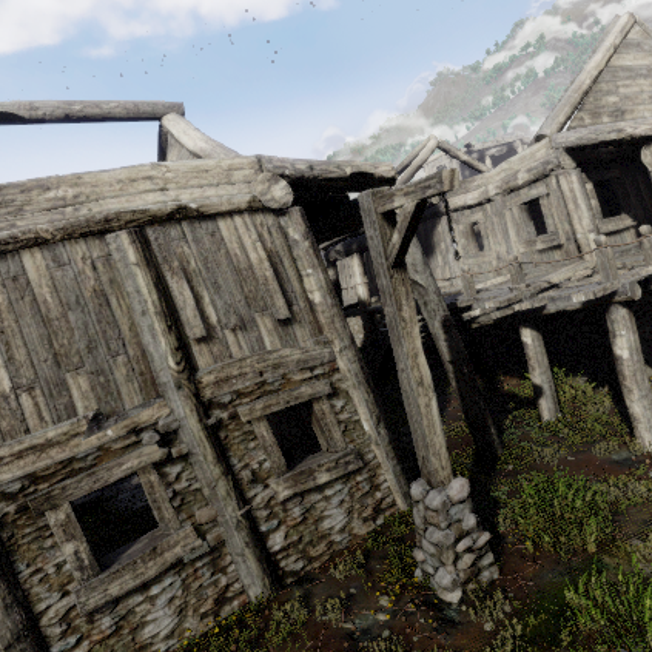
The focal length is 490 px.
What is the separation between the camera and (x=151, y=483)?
6449 millimetres

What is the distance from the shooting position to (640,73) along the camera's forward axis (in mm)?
12192

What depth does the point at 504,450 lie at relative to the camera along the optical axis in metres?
8.92

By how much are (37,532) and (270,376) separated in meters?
3.12

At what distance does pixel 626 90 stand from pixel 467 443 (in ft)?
33.5

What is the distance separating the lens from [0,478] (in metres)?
5.82

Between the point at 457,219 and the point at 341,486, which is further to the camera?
the point at 457,219

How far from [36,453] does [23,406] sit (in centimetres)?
56

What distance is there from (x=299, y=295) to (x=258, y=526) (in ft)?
10.7

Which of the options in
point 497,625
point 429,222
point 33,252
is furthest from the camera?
point 429,222

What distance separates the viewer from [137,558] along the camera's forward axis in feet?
20.6

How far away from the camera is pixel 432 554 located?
598 centimetres

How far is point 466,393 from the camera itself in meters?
8.70

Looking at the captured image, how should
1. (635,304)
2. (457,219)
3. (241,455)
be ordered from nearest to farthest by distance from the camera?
(241,455) → (635,304) → (457,219)

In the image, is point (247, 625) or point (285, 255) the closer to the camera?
point (247, 625)

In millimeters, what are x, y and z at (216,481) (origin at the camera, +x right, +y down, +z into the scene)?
(-1379, 1988, 6698)

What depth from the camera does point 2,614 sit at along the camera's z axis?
5676 millimetres

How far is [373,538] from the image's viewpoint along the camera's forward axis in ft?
24.3

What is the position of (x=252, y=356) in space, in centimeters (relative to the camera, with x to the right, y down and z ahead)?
(-101, 41, 712)

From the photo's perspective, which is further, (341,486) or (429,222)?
(429,222)

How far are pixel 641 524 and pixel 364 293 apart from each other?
1114 centimetres

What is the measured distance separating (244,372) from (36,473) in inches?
101

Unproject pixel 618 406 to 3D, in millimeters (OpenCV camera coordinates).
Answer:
(6162, 1667, 9957)
